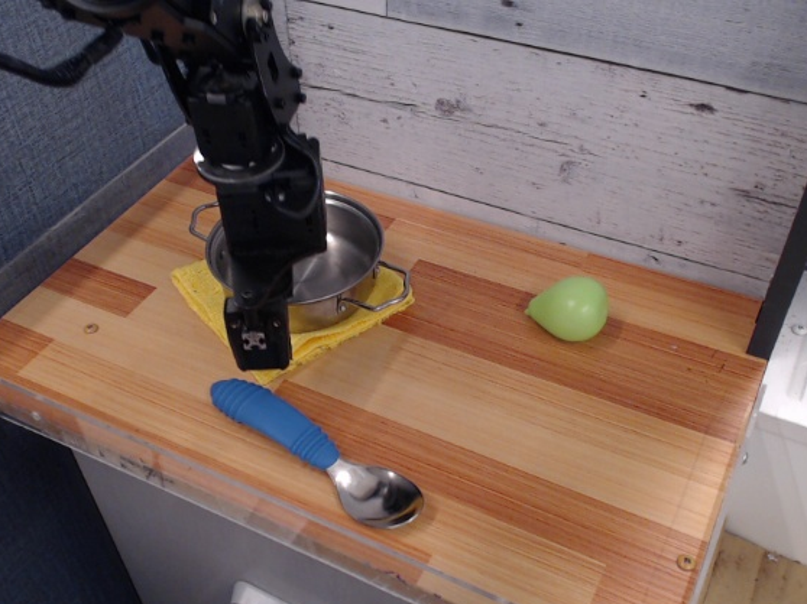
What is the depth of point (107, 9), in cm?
26.7
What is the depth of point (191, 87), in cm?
36.7
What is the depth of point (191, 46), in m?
0.327
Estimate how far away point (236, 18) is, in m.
0.321
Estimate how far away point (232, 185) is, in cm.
38.1
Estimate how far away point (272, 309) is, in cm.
40.7
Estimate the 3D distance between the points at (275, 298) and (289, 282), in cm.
7.6
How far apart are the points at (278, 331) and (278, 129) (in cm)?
9.5
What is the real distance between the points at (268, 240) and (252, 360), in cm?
6.6
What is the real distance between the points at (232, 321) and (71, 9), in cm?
15.6
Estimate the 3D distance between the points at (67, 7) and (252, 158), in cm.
10.2
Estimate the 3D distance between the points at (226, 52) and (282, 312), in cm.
12.4
